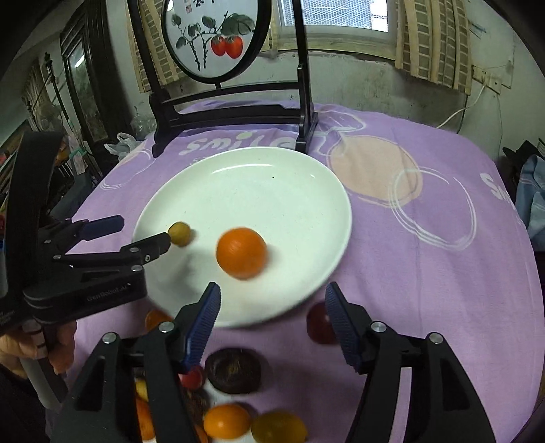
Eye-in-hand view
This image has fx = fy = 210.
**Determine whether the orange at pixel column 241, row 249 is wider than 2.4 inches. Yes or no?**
No

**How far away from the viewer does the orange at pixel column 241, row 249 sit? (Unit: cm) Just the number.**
17.3

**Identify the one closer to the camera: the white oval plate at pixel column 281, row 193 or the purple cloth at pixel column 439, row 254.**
purple cloth

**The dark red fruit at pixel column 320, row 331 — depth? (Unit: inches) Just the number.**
5.8

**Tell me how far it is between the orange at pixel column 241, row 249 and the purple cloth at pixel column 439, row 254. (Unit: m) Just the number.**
0.214

